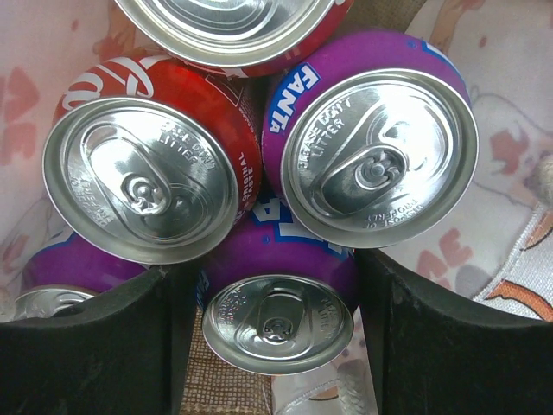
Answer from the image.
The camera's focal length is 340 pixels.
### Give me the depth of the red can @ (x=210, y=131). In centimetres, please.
8.8 centimetres.

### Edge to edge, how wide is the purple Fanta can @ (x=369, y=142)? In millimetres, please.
58 millimetres.

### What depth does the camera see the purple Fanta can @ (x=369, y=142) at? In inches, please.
3.6 inches.

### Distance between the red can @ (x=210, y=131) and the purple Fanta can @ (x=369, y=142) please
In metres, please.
0.042 metres.

